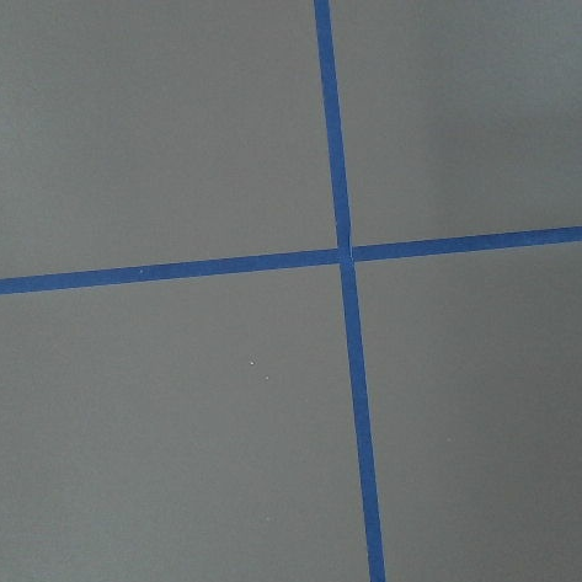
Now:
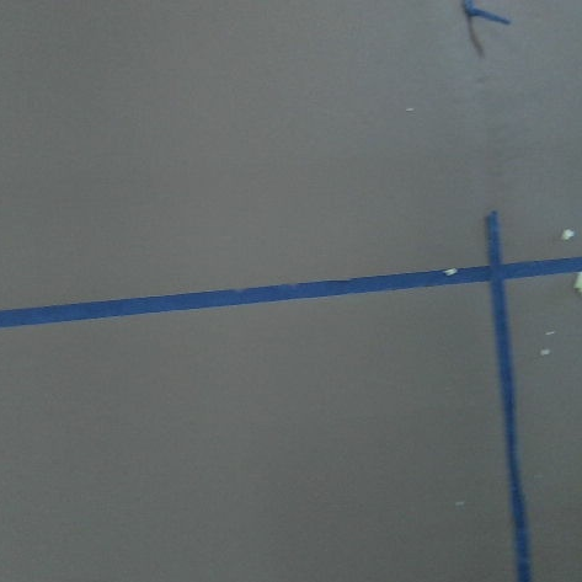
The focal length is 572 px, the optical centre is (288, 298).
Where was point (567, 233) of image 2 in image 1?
out of view
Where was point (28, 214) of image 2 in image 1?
[514, 148]
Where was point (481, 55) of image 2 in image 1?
out of view
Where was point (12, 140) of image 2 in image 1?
[499, 82]
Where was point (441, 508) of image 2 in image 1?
out of view
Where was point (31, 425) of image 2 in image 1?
[521, 333]
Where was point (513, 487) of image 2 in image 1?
out of view
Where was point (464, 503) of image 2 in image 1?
out of view
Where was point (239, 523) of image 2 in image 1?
out of view
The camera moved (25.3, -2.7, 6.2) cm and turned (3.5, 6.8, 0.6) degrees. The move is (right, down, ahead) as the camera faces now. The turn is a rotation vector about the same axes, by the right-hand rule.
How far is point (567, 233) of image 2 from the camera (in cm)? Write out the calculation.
Same point in image 1: out of view, so can't triangulate
Depth: about 38.2 cm
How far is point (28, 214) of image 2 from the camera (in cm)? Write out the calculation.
Same point in image 1: (514, 148)
Lens distortion: small
With the camera's turn undone = (514, 148) rotated by (-3.5, -6.8, -0.6) degrees = (435, 188)
Disparity in x = 435 - 28 = 407 px
Pixels from centre = 435 - 288 = 147 px
Depth = (focal length * move right - pixels from centre * move ahead) / disparity = (572 * 25.3 - 147 * 6.2) / 407 = (14471.6 - 911.4) / 407 = 13560.2 / 407 = 33.3 cm
